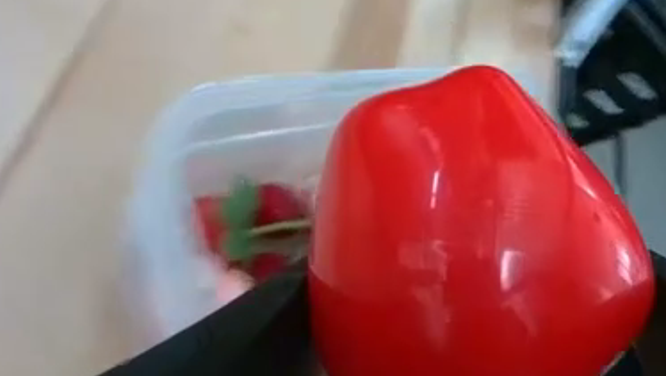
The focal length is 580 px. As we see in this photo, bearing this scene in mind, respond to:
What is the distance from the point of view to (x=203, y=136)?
0.463ft

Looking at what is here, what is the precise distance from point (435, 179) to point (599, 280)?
0.086 feet

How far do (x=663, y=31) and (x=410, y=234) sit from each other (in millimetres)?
608

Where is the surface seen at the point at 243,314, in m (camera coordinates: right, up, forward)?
(-0.012, -0.017, 0.082)

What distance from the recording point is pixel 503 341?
73mm

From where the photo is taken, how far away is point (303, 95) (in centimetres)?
15.8

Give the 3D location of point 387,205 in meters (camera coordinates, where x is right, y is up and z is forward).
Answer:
(0.008, -0.002, 0.081)

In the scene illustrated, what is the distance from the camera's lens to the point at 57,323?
0.191 m

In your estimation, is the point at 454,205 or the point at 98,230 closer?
the point at 454,205

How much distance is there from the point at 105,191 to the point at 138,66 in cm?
5.2

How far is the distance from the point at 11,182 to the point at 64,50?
52 mm

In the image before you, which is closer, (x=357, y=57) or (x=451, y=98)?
(x=451, y=98)

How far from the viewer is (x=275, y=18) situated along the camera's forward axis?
0.280 metres

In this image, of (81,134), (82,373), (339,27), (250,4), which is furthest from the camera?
(339,27)

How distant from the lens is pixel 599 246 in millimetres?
75

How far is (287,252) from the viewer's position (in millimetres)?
215

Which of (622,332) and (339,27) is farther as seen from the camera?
(339,27)

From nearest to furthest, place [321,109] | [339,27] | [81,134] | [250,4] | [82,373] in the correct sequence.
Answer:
[321,109]
[82,373]
[81,134]
[250,4]
[339,27]

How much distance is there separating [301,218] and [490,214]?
0.481 ft

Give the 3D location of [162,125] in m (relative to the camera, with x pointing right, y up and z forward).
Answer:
(-0.037, 0.014, 0.136)

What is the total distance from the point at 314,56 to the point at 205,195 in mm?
111

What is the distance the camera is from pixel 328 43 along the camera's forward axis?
11.65 inches

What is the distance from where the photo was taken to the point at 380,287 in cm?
7.9
